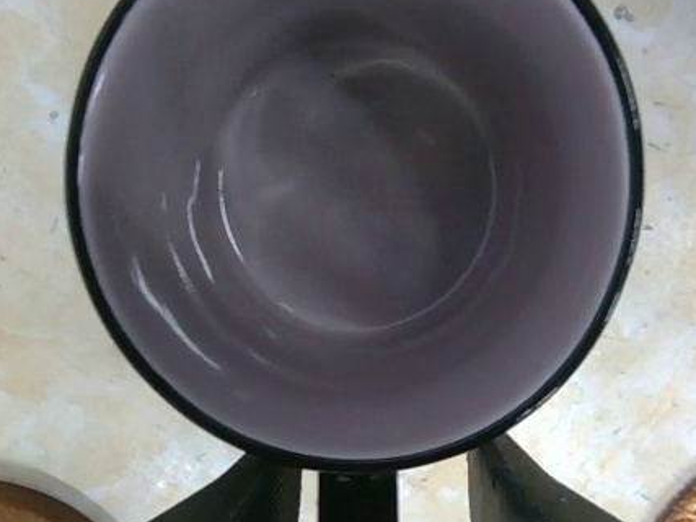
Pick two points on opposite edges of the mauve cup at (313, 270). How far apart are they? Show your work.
Actual span ≈ 8.4 cm
Opposite edges: (82, 270), (626, 270)
Apparent span = 626 - 82 = 544 px
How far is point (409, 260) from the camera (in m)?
0.158
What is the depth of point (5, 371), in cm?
20.7
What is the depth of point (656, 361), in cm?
21.7
